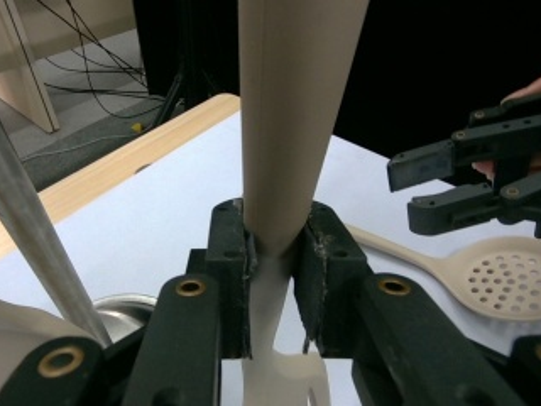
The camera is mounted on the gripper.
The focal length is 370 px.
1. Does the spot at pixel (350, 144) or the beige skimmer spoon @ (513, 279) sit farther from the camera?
The spot at pixel (350, 144).
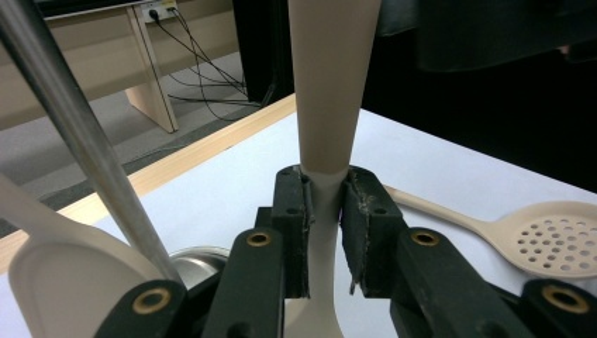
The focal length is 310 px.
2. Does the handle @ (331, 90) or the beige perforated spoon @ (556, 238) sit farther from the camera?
The beige perforated spoon.
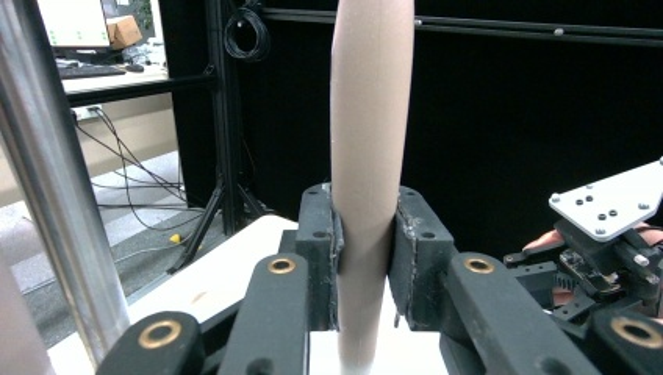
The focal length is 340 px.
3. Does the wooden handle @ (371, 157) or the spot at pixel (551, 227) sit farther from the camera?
The spot at pixel (551, 227).
